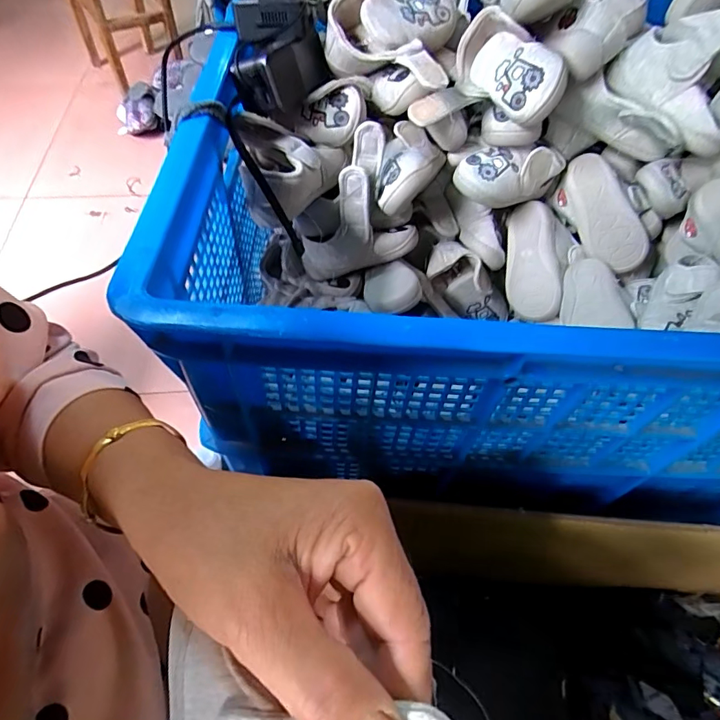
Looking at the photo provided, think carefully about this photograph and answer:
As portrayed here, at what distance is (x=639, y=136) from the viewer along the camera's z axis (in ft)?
1.809

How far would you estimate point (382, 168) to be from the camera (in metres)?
0.547

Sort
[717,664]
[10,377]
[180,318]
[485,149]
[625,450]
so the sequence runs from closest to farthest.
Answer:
[10,377]
[180,318]
[625,450]
[485,149]
[717,664]

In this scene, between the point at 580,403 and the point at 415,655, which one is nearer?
the point at 415,655

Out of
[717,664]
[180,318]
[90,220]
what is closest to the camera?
[180,318]

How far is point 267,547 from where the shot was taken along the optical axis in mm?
147

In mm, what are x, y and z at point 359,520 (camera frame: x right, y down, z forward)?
(0, 52, 152)

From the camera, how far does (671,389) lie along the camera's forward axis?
1.167 ft

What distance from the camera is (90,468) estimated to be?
0.205m

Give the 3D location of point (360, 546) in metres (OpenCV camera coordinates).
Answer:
(0.000, 0.060, 0.149)

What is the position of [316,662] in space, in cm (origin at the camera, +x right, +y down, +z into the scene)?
(-1.2, 8.4, 12.9)

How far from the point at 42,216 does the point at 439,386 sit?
49.68 inches

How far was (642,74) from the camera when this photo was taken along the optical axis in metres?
0.501

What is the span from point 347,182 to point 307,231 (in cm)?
8.2

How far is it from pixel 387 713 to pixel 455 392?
261 mm

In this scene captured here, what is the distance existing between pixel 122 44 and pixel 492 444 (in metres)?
1.886

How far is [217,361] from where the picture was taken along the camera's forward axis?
0.317m

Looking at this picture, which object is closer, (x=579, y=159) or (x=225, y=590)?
(x=225, y=590)

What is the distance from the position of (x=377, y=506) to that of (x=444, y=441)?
29.2 cm

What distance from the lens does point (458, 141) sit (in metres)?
0.562

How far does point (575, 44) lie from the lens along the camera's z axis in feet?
1.698

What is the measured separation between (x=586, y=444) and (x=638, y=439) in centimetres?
4.3

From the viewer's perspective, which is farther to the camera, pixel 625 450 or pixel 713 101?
pixel 713 101
